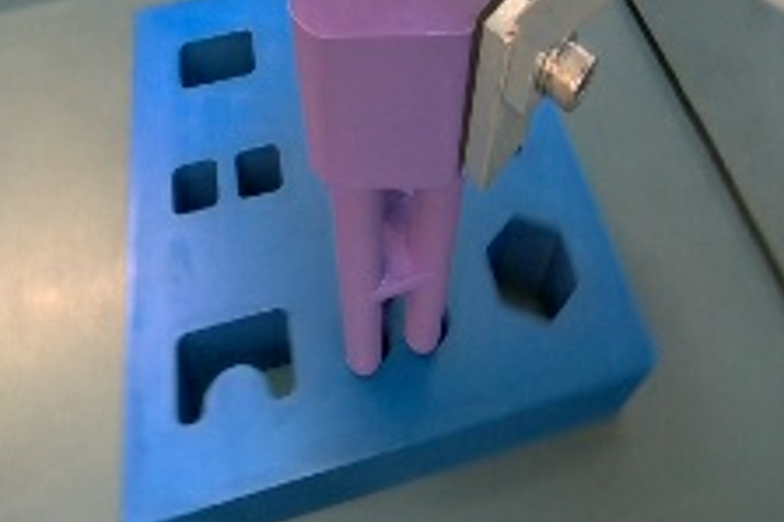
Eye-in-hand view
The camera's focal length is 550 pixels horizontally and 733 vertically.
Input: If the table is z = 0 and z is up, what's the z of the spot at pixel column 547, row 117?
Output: 1.9 inches
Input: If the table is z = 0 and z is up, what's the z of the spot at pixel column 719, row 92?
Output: 0.8 inches
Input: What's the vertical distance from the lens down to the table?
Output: 11.0 inches
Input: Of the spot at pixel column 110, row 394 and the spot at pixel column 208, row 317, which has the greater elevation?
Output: The spot at pixel column 208, row 317
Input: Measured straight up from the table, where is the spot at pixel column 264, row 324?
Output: 1.7 inches
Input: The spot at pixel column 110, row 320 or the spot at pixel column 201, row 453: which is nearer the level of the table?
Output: The spot at pixel column 110, row 320
